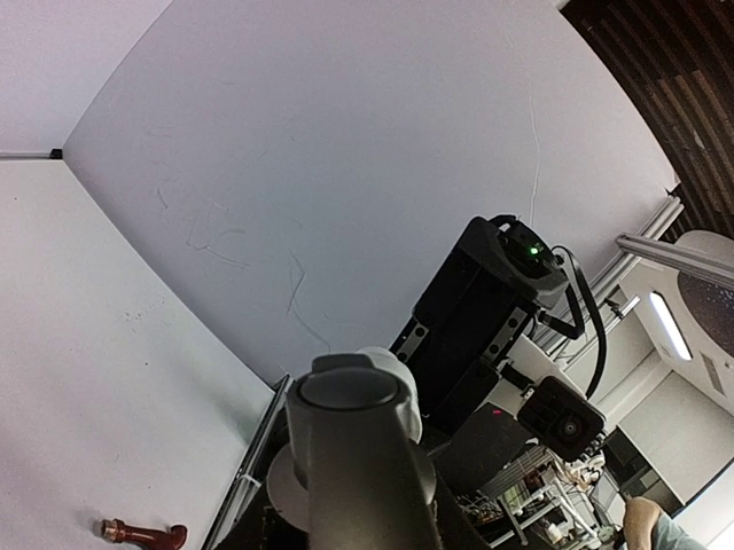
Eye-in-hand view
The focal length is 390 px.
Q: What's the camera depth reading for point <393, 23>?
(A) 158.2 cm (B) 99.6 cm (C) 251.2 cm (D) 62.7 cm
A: D
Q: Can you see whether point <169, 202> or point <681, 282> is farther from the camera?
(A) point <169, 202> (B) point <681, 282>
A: B
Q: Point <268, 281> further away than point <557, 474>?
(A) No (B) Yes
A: A
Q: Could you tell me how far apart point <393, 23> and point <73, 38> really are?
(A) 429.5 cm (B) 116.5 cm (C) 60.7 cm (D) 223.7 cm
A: C
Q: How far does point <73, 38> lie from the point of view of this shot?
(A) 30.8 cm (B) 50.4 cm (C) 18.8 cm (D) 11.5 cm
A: B
